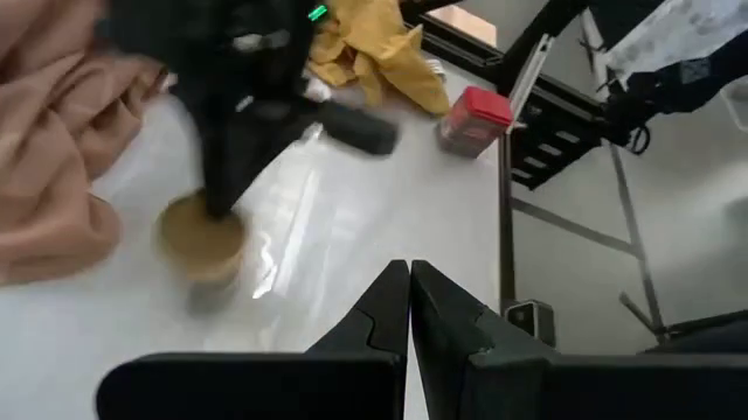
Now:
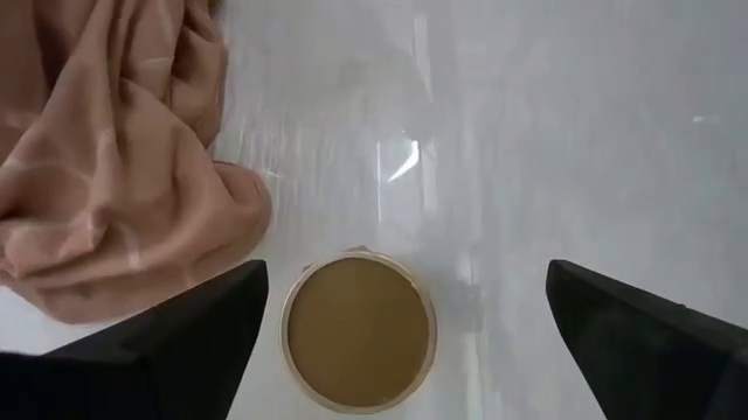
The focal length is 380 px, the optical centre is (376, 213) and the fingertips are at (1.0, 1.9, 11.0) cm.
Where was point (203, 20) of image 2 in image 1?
[135, 101]
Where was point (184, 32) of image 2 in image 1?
[117, 101]
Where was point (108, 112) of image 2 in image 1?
[24, 123]
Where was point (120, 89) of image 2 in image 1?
[42, 114]
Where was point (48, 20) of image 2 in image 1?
[18, 53]
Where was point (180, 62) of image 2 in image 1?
[102, 118]
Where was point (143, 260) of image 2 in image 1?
out of view
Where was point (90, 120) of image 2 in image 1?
[6, 122]
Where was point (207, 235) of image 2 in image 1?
[51, 240]
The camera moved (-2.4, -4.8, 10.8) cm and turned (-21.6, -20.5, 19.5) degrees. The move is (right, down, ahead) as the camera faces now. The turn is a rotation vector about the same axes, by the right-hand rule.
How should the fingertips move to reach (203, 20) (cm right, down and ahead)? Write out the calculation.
Same point in image 1: (135, 101)
Lens distortion: small, but there's too little parallax to triangulate reliably
Estimated depth: about 26.9 cm
Right of the camera: about -12.4 cm
Down from the camera: about -13.9 cm
Offset = (right, down, depth) - fingertips = (-12.4, -13.9, 26.9) - (1.0, 1.9, 11.0) = (-13.4, -15.8, 15.9) cm
Between the fingers? no
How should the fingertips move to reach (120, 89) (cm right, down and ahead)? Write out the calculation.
Same point in image 1: (42, 114)
Lens distortion: small
With the camera's turn undone = (42, 114) rotated by (21.6, 20.5, -19.5) degrees = (176, 74)
Parallax in x = 176 - 120 = 56 px
Pixels from centre = 176 - 376 = -200 px
Depth = (focal length * move right - pixels from centre * move ahead) / parallax = (380 * (-2.4) - (-200) * 10.8) / 56 = (-912 - (-2160)) / 56 = 1248 / 56 = 22.3 cm
Right of the camera: about -15.2 cm
Down from the camera: about -7.4 cm
Offset = (right, down, depth) - fingertips = (-15.2, -7.4, 22.3) - (1.0, 1.9, 11.0) = (-16.2, -9.3, 11.3) cm
Between the fingers? no
